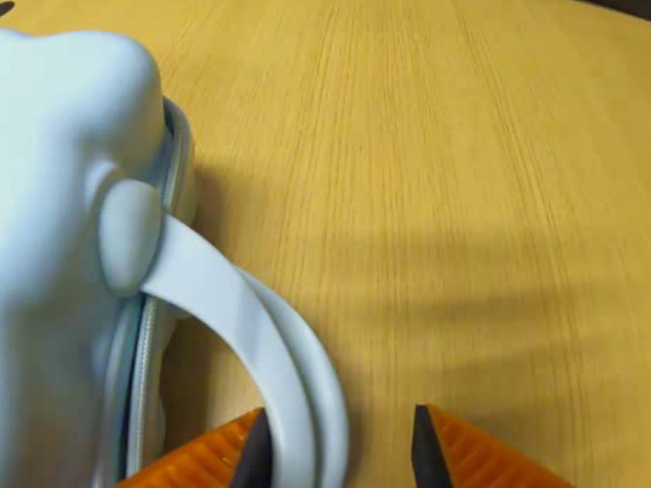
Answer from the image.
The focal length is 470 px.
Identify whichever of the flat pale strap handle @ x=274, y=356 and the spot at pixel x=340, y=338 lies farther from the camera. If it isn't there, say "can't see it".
spot at pixel x=340, y=338
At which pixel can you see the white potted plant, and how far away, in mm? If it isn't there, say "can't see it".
can't see it
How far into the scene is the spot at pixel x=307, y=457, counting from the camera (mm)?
127
